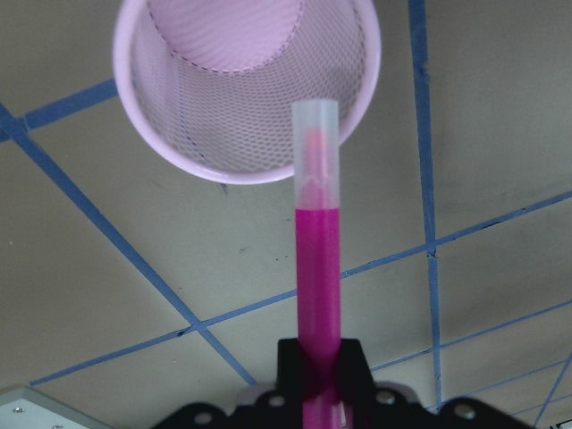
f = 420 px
### Which is farther from the spot the photo was taken from, the surface at (x=452, y=21) or the surface at (x=548, y=173)? Answer in JSON.
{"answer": "surface at (x=548, y=173)"}

### Which is farther from the spot the photo was taken from, the surface at (x=145, y=356) or the surface at (x=503, y=54)? Answer in JSON.
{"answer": "surface at (x=145, y=356)"}

### Which is farther from the spot the photo was taken from, the surface at (x=173, y=195) or the surface at (x=117, y=349)? Answer in JSON.
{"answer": "surface at (x=117, y=349)"}

### distance from the surface at (x=117, y=349) to the surface at (x=452, y=21) in m? Answer in JSON.
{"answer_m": 0.398}

### what is distance of the surface at (x=158, y=407) to the camera
(in m) Answer in JSON.
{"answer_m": 0.515}

